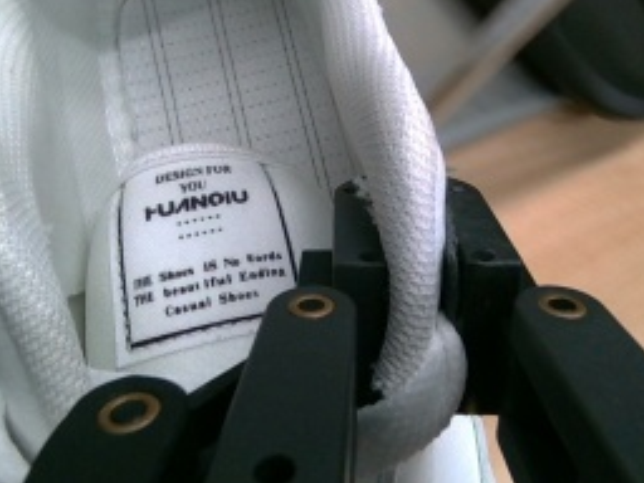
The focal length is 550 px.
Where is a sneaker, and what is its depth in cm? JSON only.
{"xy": [179, 91], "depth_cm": 15.2}
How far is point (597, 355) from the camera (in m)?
0.064
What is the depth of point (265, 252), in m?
0.116
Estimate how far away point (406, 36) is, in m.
0.282
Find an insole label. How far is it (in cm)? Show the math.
Position in the image: (207, 257)
Edges: (122, 271), (284, 223)
Span in the image = √((284 − 122)² + (271 − 223)²) = 169 px
Real span ≈ 3.5 cm
Depth = focal length × real span / span in the image = 550 × 3.5 / 169 = 11.4 cm
